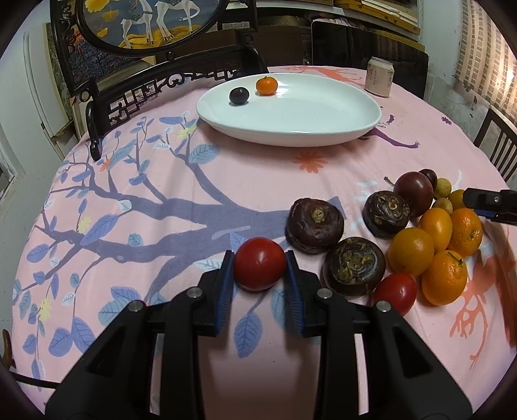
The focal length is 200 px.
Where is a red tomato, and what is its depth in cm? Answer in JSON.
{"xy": [259, 261], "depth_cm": 10.3}
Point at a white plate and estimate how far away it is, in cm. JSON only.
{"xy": [311, 110], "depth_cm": 26.2}
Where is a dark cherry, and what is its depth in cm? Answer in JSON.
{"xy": [239, 95], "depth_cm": 26.6}
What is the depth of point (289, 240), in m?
0.14
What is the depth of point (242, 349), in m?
0.09
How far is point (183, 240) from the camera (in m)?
0.14
